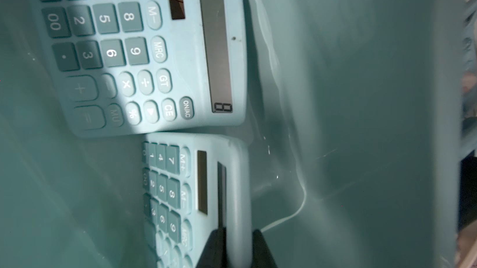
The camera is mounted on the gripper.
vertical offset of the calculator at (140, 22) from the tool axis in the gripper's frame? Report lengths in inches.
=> Up by 3.5 in
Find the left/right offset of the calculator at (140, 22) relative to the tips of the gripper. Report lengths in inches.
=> Left by 2.8 in
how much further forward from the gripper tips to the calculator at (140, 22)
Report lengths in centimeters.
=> 9.2 cm
